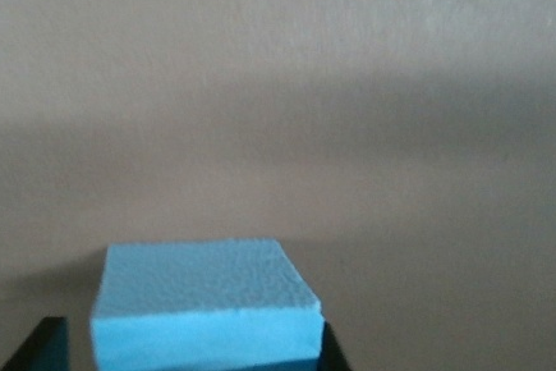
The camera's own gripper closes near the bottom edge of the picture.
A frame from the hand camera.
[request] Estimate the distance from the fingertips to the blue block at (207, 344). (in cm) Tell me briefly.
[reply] 4.3 cm, roughly.
